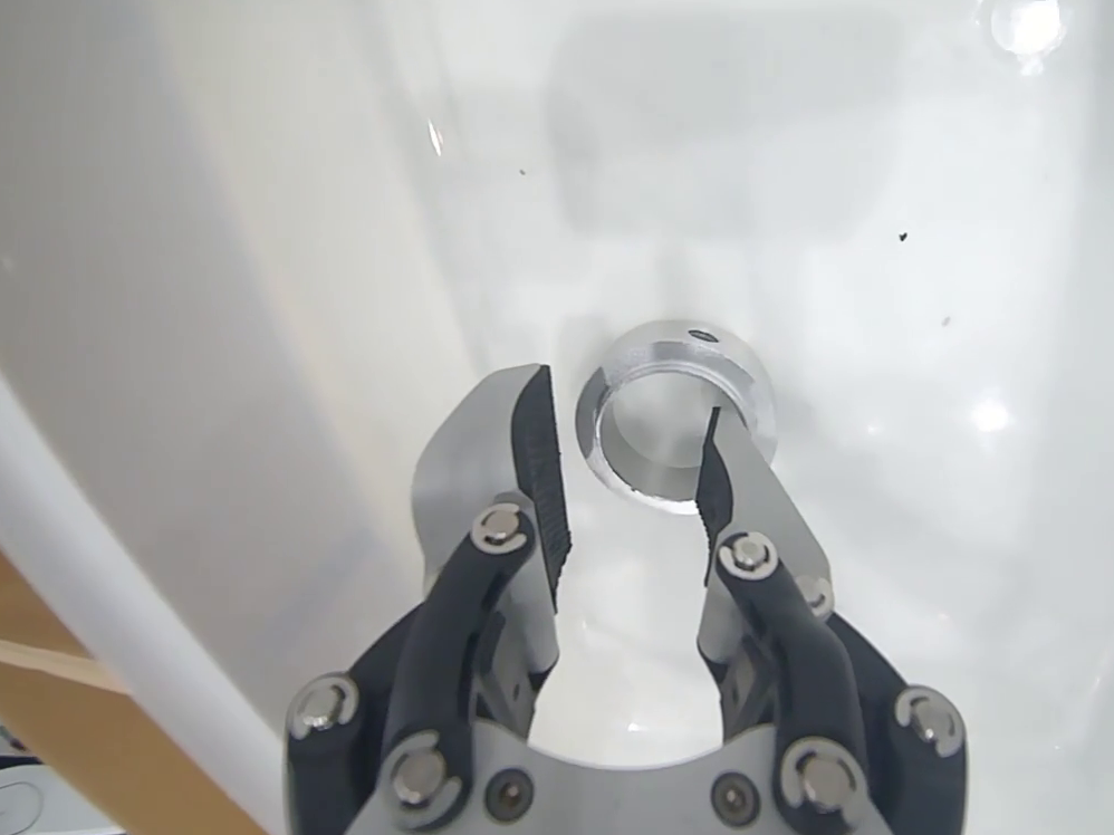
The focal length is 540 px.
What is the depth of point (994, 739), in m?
0.183
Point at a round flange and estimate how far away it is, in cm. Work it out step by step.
Position in the image: (652, 393)
Edges: (592, 469), (756, 356)
Size in pixels = sqrt((756 - 592)**2 + (469 - 356)**2) = 199 px
Actual size ~ 5.0 cm
Distance = focal length * actual size / size in pixels = 540 * 5.0 / 199 = 13.6 cm
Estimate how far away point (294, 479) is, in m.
0.159
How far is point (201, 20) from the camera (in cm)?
11.5
